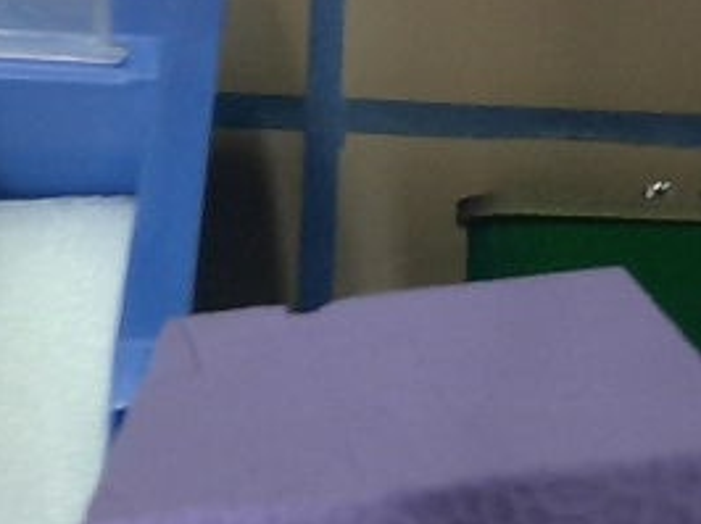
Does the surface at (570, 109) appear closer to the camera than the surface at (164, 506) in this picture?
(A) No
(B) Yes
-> A
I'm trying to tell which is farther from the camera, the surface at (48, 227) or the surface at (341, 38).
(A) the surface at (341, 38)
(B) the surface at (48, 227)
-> A
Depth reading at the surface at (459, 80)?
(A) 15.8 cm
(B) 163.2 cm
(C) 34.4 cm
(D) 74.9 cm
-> C
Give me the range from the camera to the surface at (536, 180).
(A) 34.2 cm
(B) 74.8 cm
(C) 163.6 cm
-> A
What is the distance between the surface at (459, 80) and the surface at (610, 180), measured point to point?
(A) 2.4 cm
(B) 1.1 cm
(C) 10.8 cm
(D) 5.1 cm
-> D
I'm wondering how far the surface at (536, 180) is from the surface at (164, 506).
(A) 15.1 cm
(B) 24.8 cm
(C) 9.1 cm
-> B
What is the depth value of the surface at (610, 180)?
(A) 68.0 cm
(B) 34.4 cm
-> B
